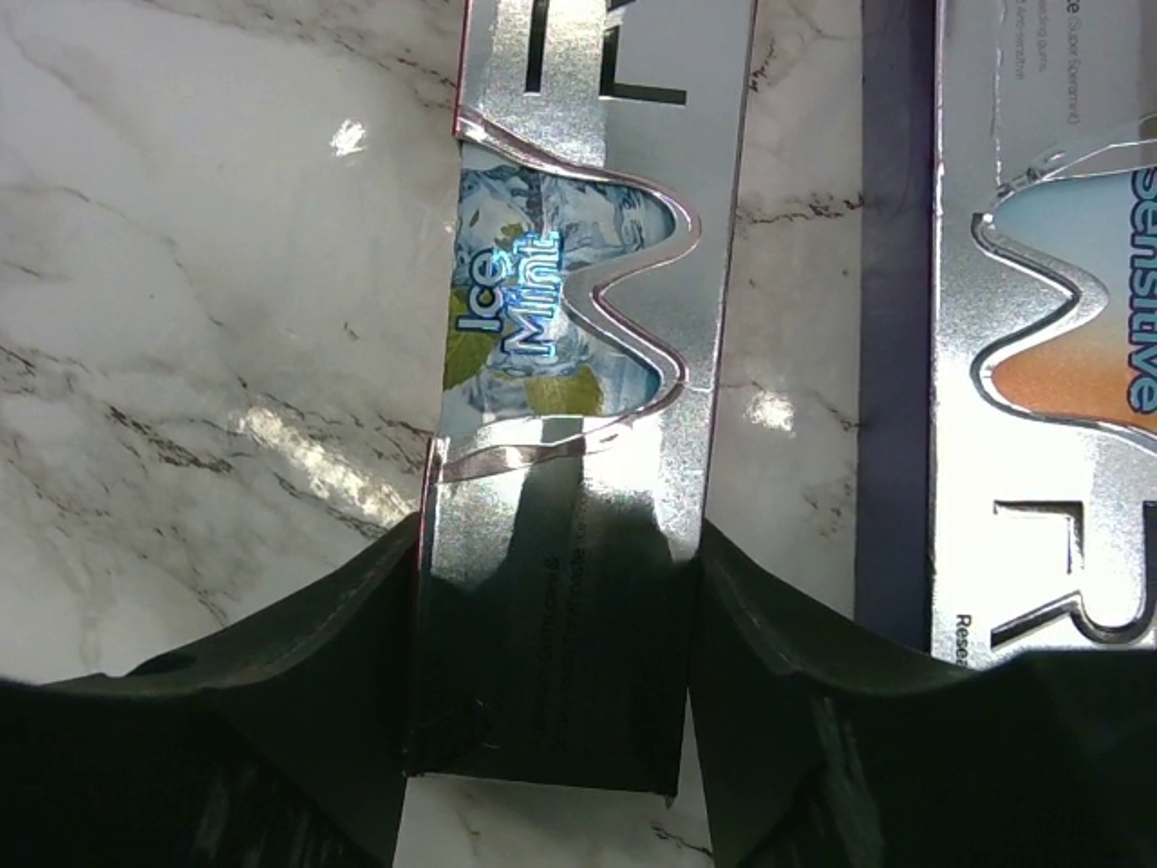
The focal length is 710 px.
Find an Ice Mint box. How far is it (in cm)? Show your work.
Position in the image: (601, 107)
Opposite edges: (444, 373), (712, 399)
Size in pixels = √((712 - 444)² + (399 - 373)²) = 269 px
Physical size ≈ 4.4 cm
Depth = focal length × physical size / size in pixels = 710 × 4.4 / 269 = 11.6 cm
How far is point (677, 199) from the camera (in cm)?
11.6
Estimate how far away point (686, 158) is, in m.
0.115
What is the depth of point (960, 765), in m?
0.044
